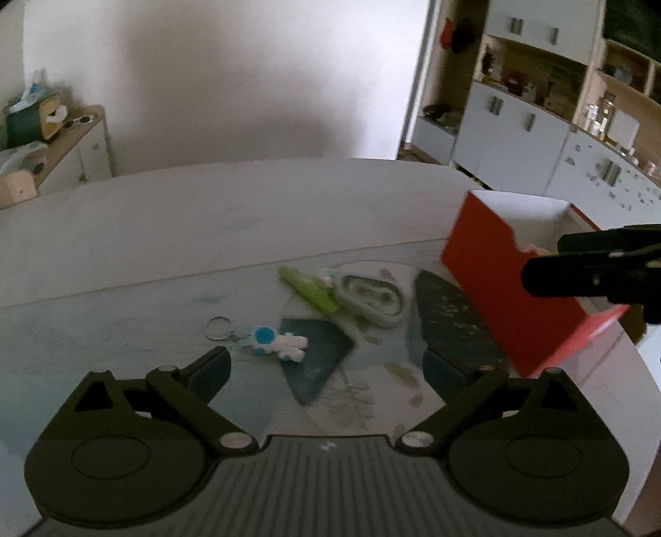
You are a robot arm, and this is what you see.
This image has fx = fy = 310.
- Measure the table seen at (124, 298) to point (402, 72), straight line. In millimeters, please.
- 1307 millimetres.
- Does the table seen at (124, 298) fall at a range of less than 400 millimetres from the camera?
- Yes.
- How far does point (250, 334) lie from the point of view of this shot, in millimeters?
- 257 millimetres.
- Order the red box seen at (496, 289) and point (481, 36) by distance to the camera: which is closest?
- The red box seen at (496, 289).
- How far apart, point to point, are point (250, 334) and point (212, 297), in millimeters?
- 70 millimetres.
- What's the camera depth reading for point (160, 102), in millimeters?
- 841 millimetres.
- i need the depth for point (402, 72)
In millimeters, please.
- 1088 millimetres.
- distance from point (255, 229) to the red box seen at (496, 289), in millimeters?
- 296 millimetres.
